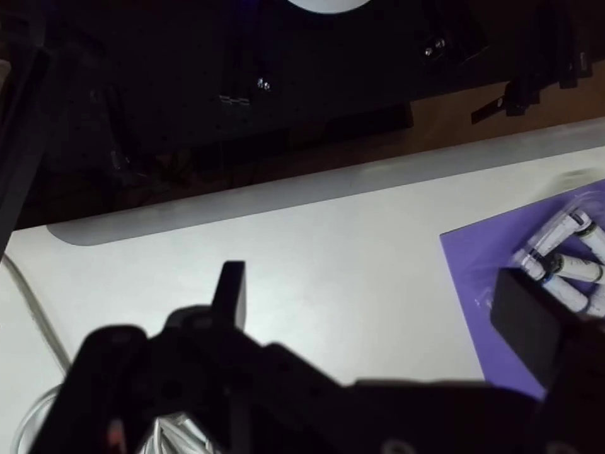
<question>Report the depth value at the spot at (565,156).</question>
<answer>547 millimeters</answer>
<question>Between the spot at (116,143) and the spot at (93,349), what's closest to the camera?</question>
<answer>the spot at (93,349)</answer>
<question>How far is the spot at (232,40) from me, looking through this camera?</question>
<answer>529 millimeters</answer>
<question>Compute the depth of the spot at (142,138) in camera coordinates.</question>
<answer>543 millimeters</answer>
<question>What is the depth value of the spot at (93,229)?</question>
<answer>531 millimeters</answer>
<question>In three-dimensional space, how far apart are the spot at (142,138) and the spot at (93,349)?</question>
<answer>484 millimeters</answer>
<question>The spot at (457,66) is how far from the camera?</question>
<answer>545 millimeters</answer>
